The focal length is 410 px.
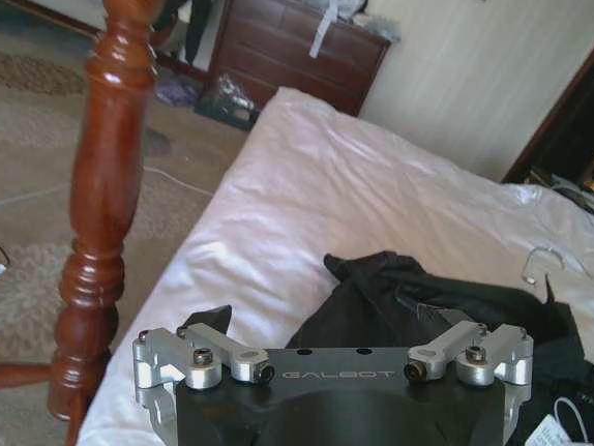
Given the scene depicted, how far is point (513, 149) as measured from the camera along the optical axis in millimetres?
3663

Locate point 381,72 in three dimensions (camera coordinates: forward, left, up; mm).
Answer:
(3414, -712, 1267)

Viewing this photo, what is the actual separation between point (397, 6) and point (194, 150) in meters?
2.06

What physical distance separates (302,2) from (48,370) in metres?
2.69

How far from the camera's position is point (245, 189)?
0.84 meters

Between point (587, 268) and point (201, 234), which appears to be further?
point (587, 268)

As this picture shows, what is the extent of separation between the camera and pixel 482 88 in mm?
3421

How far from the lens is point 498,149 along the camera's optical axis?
3.67m

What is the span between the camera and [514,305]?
606mm

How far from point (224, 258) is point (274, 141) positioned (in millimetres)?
568

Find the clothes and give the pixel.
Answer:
(406,297)

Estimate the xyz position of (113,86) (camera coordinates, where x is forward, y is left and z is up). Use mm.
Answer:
(524, 236, 176)

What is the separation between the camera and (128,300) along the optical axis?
132.8 cm

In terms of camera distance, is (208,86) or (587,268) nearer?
(587,268)

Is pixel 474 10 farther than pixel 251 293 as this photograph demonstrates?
Yes

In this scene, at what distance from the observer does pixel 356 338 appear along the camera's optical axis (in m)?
0.53

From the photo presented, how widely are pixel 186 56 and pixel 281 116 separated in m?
1.65

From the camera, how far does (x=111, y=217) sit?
627 millimetres
